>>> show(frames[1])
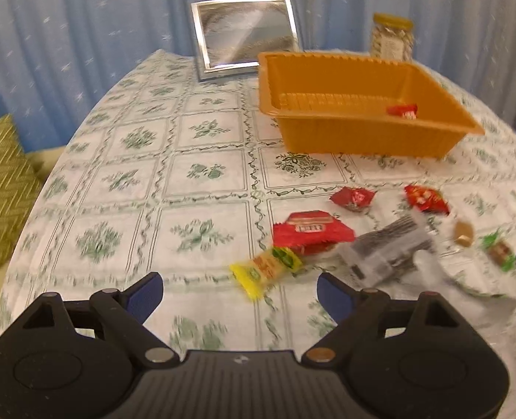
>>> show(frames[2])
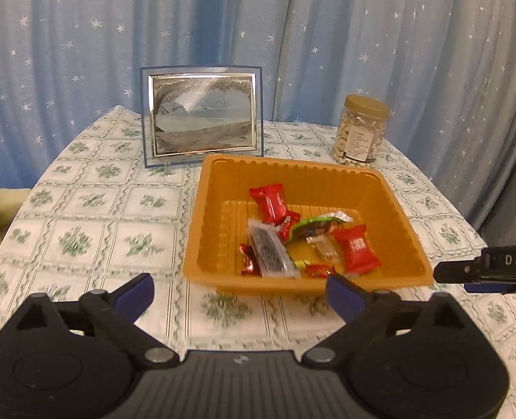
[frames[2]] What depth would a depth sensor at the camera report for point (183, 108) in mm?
Roughly 429 millimeters.
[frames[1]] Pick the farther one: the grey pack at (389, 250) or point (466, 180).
Point (466, 180) is deeper.
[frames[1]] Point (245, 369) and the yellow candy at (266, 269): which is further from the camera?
The yellow candy at (266, 269) is more distant.
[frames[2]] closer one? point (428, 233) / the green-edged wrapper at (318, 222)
It looks like the green-edged wrapper at (318, 222) is nearer.
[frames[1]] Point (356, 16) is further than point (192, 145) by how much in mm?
332 millimeters.
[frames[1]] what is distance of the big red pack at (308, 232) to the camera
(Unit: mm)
I'd say 170 millimeters.
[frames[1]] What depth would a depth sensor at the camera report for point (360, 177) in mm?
Estimated at 273 millimeters.
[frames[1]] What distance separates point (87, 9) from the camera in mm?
I'd estimate 509 millimeters.
